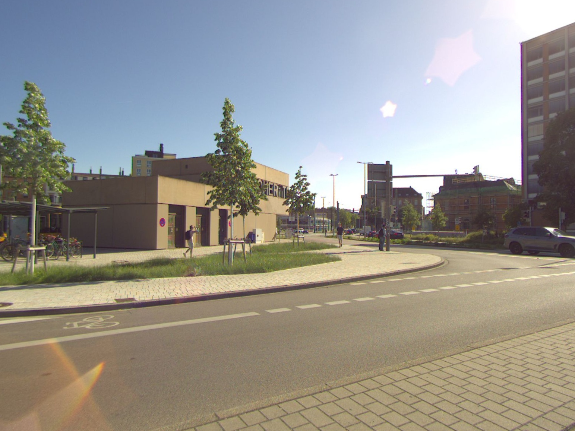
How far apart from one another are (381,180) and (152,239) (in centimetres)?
1624

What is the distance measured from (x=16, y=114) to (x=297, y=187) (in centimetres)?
1839

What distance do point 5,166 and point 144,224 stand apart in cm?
1325

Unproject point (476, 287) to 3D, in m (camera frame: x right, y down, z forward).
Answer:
(4.49, 1.65, 8.90)

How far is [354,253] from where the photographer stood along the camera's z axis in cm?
1982

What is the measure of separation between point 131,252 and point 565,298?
1880cm

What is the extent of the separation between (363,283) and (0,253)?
1643 cm

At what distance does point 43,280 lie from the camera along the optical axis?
10139mm

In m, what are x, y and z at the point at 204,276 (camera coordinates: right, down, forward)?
(-2.38, 1.67, 10.40)

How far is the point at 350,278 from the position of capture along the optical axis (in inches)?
418

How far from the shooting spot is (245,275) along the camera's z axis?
10.6m

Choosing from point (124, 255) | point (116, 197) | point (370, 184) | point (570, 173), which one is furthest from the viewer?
point (570, 173)

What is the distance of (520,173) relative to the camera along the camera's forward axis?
7530 centimetres

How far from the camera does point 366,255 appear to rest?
61.5ft

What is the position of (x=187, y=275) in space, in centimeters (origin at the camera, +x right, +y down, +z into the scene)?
(-297, 171, 1072)

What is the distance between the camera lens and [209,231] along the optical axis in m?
28.3

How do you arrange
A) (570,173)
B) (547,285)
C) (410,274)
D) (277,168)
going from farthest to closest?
1. (570,173)
2. (277,168)
3. (410,274)
4. (547,285)

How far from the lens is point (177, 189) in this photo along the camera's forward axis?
24.8 meters

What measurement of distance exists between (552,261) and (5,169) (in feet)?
66.4

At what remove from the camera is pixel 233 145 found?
13.5 metres

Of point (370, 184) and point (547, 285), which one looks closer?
point (547, 285)

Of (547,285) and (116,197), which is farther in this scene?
(116,197)

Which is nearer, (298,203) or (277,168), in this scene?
(298,203)
